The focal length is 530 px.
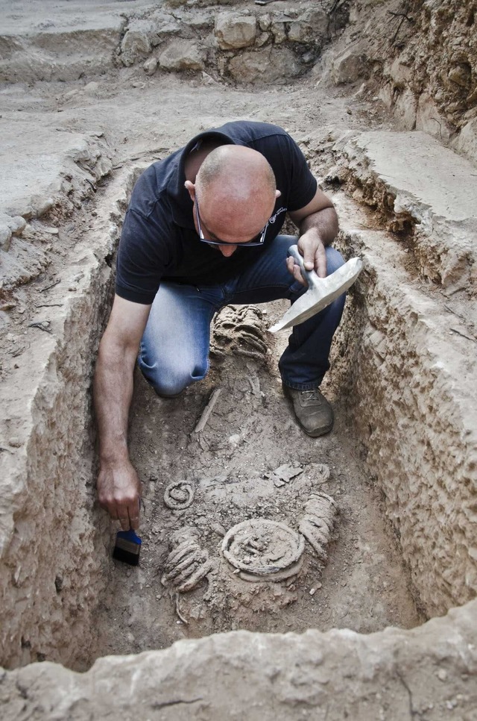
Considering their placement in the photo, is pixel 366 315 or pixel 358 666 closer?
pixel 358 666

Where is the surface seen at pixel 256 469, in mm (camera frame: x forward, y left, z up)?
(2553, -88, -523)

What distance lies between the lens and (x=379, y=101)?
4.21 metres

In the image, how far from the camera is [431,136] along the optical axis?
11.0ft

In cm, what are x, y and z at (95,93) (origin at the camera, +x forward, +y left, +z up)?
(523, 142, 264)

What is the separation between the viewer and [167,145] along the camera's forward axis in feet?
13.5

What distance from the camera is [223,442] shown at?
105 inches

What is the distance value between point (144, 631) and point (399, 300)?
1.63 metres

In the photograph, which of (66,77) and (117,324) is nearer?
(117,324)

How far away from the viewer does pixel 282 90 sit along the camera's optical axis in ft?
16.8

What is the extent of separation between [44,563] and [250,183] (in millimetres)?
1456

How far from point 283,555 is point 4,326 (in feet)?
4.52

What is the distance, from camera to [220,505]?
235cm

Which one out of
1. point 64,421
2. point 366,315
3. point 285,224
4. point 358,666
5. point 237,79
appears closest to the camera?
point 358,666

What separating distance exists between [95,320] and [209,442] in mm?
820

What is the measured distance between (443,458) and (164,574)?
114cm

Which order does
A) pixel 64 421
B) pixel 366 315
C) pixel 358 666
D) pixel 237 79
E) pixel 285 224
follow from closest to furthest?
pixel 358 666 < pixel 64 421 < pixel 366 315 < pixel 285 224 < pixel 237 79

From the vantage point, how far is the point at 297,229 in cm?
361

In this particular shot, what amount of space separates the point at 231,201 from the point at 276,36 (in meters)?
4.10

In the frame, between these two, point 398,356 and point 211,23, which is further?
point 211,23

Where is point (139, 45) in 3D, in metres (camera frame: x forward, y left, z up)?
(5.45, 1.02, 3.23)

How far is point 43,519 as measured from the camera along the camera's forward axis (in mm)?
1621

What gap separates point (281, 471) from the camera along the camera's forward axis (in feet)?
8.25
